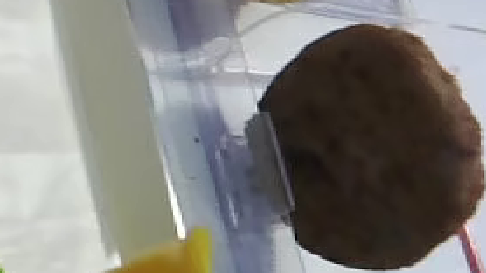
1. To be centred horizontally in the shot, must the dark brown rough meat patty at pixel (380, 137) move to the right or to the left?
left
2. Does the width of the dark brown rough meat patty exceed 100 mm? (yes/no)
no
